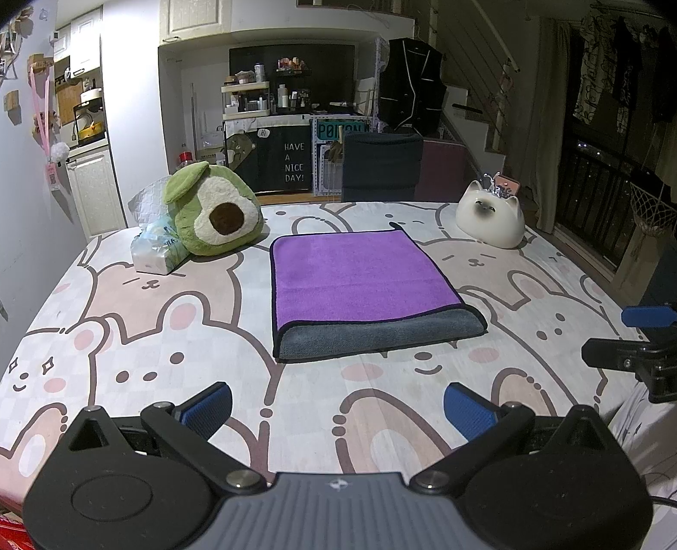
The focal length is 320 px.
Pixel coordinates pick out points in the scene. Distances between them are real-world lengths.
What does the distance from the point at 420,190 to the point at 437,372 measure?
1.950 meters

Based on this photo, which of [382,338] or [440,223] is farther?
[440,223]

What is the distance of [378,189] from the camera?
4.809 ft

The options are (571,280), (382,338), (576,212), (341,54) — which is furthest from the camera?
(576,212)

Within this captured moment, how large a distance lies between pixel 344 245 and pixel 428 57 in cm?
196.2

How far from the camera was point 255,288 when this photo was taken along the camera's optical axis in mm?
508

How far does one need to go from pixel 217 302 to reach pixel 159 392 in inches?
7.06

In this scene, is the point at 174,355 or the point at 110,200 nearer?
the point at 174,355

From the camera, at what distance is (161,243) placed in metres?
0.514

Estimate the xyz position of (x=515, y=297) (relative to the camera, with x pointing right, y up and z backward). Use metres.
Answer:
(0.316, -0.033, -0.513)

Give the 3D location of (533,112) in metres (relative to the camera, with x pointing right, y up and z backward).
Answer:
(1.893, 1.664, -2.440)

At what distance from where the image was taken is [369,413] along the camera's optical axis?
1.058 feet

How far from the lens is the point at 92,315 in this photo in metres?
0.434

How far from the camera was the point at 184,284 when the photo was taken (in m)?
0.512

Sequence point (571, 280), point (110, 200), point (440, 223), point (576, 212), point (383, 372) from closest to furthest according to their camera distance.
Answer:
point (383, 372)
point (571, 280)
point (440, 223)
point (110, 200)
point (576, 212)

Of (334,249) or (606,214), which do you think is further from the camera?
(606,214)

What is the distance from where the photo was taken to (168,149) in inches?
75.54

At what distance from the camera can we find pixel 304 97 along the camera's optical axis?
200.5 cm

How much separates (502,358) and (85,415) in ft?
1.480

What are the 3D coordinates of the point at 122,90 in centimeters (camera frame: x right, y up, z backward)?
(-142.3, 129.7, -153.1)

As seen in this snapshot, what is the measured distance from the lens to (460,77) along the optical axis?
1954 mm

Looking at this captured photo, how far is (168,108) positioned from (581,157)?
11.397 feet

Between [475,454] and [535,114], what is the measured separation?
11.369ft
